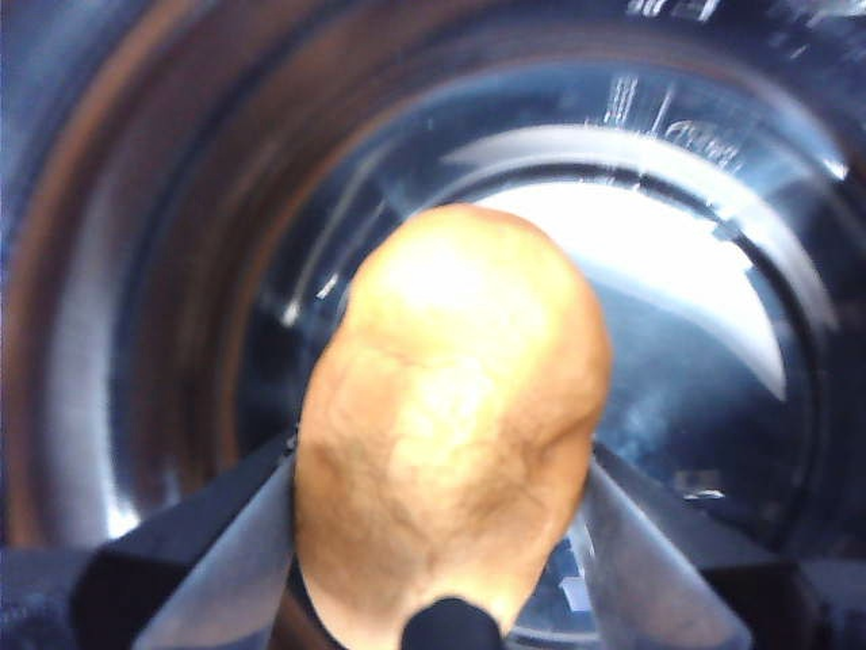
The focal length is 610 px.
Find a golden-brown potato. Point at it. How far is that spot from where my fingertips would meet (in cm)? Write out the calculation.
Where the fingertips would meet: pixel (443, 440), depth ≈ 13.4 cm
Golden-brown potato: pixel (447, 408), depth ≈ 8.3 cm
Ahead = object depth - fingertip depth = 8.3 - 13.4 = -5.1 cm
Right of the fingertips ≈ 0.1 cm
Down from the fingertips ≈ -1.4 cm
Total distance = √(ahead² + right² + down²) = √((-5.1)² + 0.1² + (-1.4)²) = 5.3 cm
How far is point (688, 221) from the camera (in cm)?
17.5
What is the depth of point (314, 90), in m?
0.139
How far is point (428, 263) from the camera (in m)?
0.091
